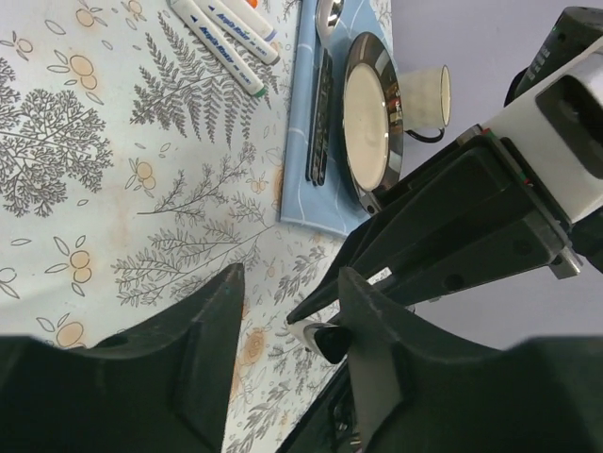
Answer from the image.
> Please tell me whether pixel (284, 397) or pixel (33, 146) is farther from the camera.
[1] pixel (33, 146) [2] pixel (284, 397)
[2] pixel (284, 397)
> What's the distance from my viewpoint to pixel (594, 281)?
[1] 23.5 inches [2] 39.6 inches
[1] 23.5 inches
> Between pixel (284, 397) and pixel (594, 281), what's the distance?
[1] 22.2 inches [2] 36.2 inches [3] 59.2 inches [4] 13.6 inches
[1] 22.2 inches
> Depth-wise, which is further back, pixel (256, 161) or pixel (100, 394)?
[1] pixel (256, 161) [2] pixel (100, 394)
[1] pixel (256, 161)
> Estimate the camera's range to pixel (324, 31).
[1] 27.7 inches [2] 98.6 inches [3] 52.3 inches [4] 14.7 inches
[4] 14.7 inches
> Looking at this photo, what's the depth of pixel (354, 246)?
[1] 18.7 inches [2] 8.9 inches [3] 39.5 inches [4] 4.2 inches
[2] 8.9 inches
